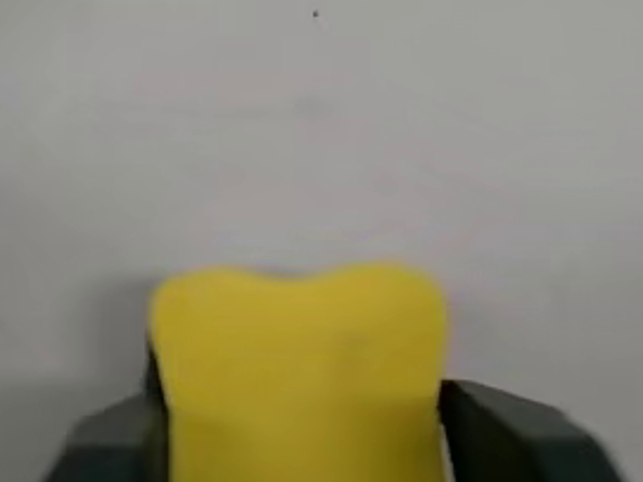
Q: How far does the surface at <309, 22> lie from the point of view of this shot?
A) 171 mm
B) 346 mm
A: A) 171 mm
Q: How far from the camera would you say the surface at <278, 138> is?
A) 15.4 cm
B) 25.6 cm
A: A) 15.4 cm
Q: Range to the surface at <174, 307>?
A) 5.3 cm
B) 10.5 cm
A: B) 10.5 cm
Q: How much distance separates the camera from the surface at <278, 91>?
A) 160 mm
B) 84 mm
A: A) 160 mm
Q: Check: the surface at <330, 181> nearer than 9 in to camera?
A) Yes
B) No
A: A) Yes
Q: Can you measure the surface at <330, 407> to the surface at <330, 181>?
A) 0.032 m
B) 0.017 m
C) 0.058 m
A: C) 0.058 m
